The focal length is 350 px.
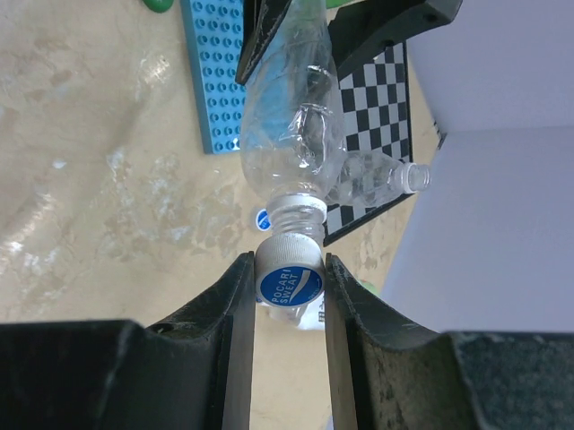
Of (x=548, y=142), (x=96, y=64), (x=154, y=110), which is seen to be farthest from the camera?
(x=548, y=142)

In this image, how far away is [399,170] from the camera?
356 millimetres

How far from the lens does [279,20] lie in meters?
0.196

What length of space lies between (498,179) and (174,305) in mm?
711

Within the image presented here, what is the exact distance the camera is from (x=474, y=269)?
0.682 metres

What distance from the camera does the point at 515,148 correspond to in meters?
0.784

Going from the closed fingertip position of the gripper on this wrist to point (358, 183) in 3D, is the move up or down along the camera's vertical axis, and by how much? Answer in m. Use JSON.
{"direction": "up", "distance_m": 0.058}

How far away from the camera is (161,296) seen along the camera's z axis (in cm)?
38.3

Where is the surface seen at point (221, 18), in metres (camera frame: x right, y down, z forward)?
(-0.078, -0.220, 0.380)

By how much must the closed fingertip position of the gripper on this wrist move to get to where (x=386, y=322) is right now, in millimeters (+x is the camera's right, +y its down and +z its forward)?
(22, 5, -71)

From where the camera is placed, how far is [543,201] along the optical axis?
684mm

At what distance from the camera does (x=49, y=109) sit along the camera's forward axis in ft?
0.960

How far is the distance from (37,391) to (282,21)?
21.0 centimetres

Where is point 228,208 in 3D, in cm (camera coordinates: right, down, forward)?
(-8.1, -1.5, 43.5)

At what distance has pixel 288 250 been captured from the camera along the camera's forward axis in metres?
0.137

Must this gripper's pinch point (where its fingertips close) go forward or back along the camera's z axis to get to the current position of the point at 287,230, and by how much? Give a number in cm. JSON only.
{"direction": "forward", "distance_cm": 2.4}

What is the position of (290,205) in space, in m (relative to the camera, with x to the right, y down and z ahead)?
(-0.002, -0.007, 0.174)

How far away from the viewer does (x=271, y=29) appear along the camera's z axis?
200 mm

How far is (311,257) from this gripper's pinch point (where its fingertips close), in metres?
0.014

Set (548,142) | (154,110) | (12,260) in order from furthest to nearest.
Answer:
(548,142)
(154,110)
(12,260)

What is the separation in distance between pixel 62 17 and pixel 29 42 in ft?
0.118

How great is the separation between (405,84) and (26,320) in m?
0.683

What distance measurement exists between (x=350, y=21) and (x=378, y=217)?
50.7 centimetres

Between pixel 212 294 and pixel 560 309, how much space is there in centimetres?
66.9

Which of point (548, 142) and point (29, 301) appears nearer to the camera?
point (29, 301)

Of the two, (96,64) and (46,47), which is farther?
(96,64)
